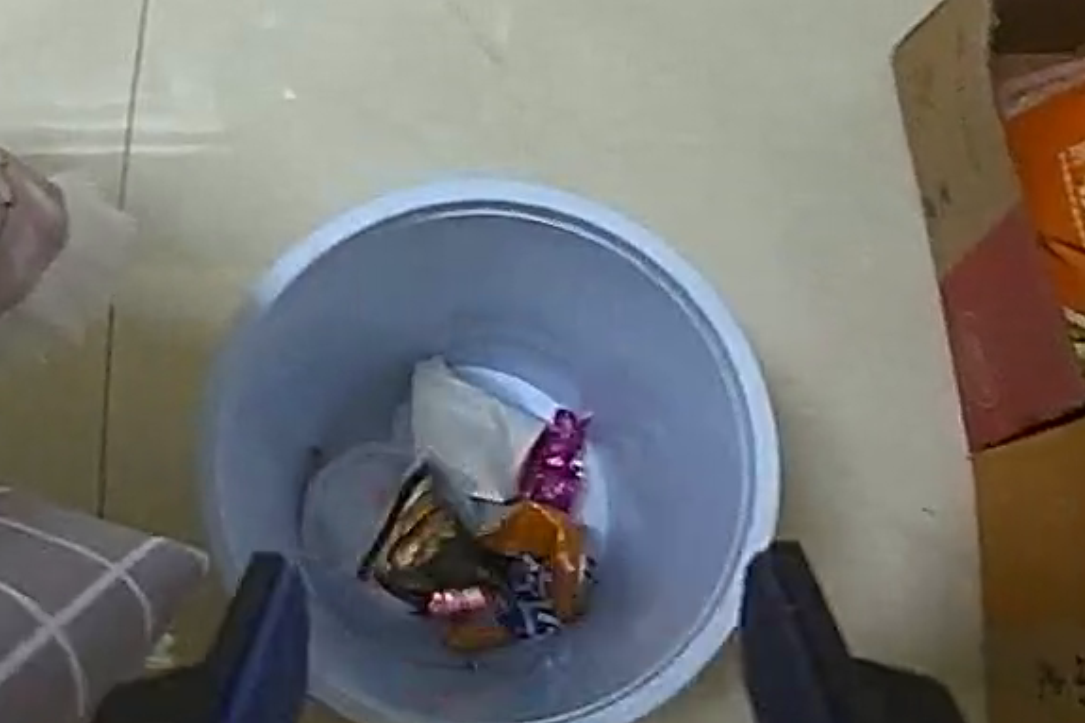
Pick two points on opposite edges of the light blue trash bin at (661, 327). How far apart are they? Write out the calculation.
Actual size ~ 24.8 cm
Edges: (324, 225), (663, 705)
Size in the image = sqrt((663 - 324)**2 + (705 - 225)**2) = 588 px
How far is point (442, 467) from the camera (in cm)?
69.7
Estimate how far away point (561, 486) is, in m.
0.708
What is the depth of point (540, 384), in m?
0.741
